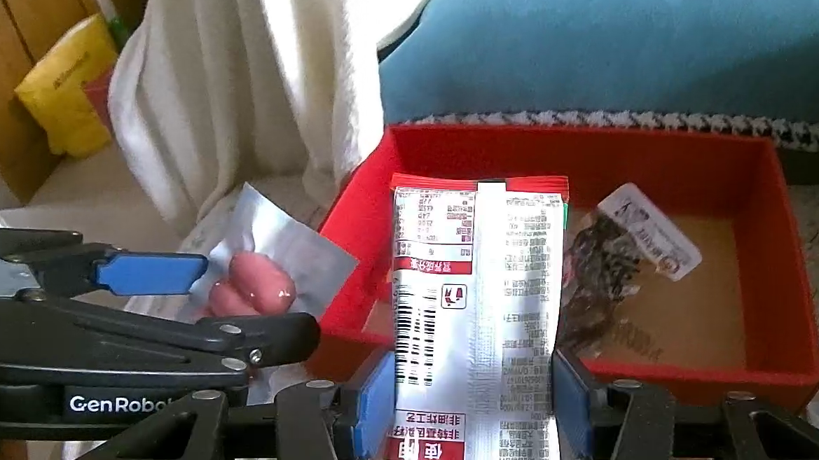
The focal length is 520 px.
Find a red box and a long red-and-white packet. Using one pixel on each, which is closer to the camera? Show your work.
Red box: pixel (714, 176), depth ≈ 34.0 cm
Long red-and-white packet: pixel (476, 248), depth ≈ 15.2 cm
Compare the depths: 15.2 < 34.0
Closer: long red-and-white packet
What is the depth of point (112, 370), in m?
0.100
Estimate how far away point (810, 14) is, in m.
0.287
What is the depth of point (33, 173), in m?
1.196
